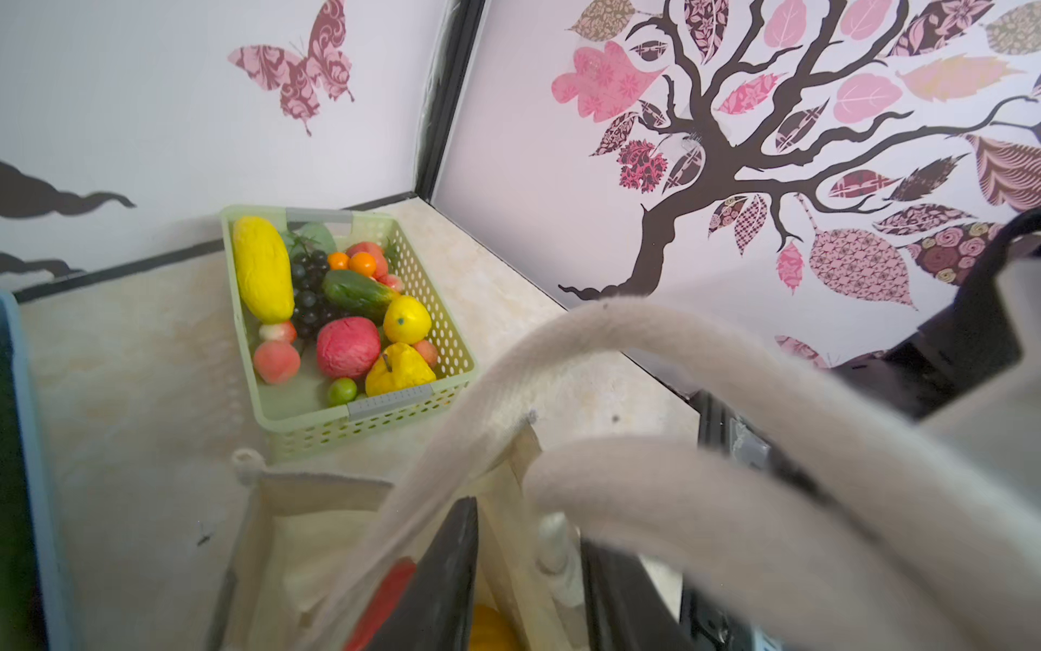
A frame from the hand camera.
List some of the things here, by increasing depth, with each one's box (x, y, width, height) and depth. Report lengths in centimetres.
1. pink round fruit: [253, 341, 48, 44], 37.3 cm
2. light green plastic basket: [220, 206, 257, 256], 38.2 cm
3. yellow bell pepper: [365, 343, 71, 54], 38.7 cm
4. green lime: [327, 378, 31, 29], 38.7 cm
5. yellow squash: [232, 216, 62, 108], 38.8 cm
6. pink round fruit: [316, 317, 65, 62], 38.9 cm
7. pink round fruit: [259, 321, 38, 22], 40.1 cm
8. yellow lemon: [383, 296, 49, 49], 40.2 cm
9. small orange fruit: [349, 252, 28, 26], 48.3 cm

